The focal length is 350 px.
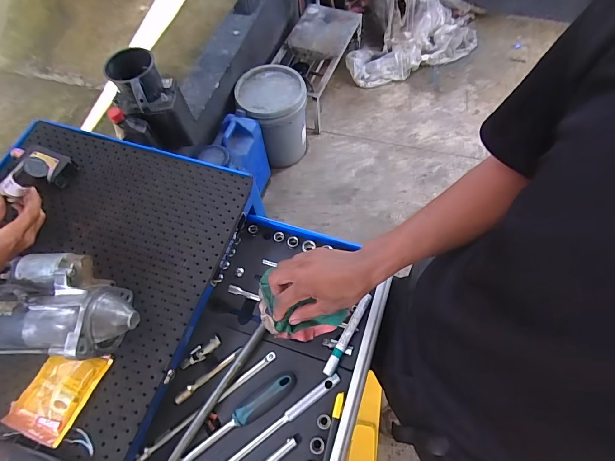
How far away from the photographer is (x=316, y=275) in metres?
0.465

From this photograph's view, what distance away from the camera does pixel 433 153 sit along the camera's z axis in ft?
5.959

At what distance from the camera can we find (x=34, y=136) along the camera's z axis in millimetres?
683

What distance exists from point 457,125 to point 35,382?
2.009m

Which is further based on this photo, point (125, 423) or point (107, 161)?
point (107, 161)

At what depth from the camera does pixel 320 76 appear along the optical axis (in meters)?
1.801

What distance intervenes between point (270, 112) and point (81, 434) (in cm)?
123.0

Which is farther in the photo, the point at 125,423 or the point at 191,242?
the point at 191,242

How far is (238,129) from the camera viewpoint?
140.7cm

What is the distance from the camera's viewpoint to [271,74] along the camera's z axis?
1578 mm

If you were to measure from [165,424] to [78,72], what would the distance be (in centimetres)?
239.0

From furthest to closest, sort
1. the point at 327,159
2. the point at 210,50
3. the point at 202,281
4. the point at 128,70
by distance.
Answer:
the point at 327,159
the point at 210,50
the point at 128,70
the point at 202,281

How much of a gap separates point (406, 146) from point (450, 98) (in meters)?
0.454

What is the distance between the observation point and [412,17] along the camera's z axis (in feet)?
7.146

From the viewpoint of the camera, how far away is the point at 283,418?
532 mm

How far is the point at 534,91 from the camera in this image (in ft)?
1.072

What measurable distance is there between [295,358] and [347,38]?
178.1cm

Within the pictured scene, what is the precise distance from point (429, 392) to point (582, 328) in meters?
0.240

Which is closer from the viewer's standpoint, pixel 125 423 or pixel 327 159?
pixel 125 423

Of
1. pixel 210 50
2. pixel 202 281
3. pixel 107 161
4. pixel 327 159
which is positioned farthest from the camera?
pixel 327 159

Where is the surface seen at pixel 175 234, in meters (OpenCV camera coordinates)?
(-0.215, 0.006, 0.583)

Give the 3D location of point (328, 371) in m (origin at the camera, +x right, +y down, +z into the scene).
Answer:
(0.032, 0.217, 0.546)

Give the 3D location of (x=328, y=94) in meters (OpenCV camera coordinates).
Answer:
(0.121, -0.759, 1.968)
